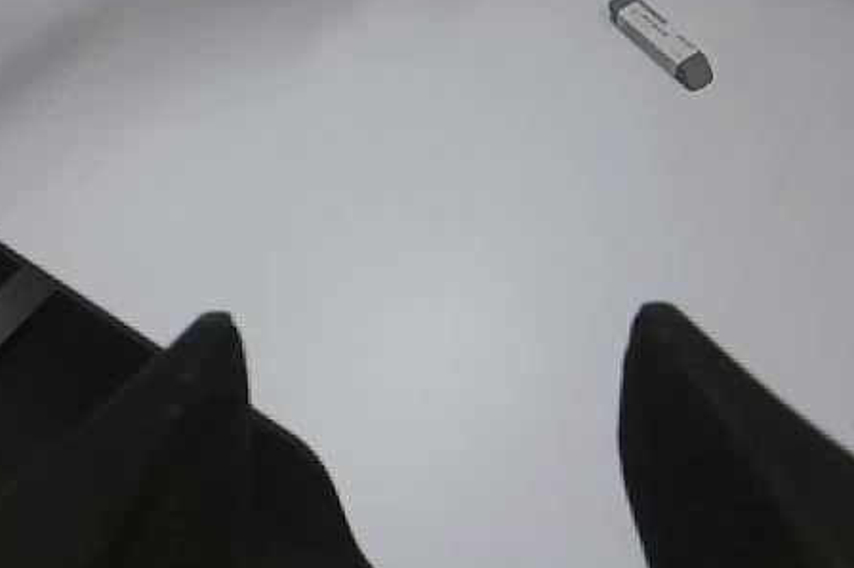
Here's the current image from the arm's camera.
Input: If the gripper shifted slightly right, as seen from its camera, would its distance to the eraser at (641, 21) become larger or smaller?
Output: Smaller.
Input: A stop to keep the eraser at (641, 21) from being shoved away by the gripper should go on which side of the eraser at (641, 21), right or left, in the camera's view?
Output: Right.
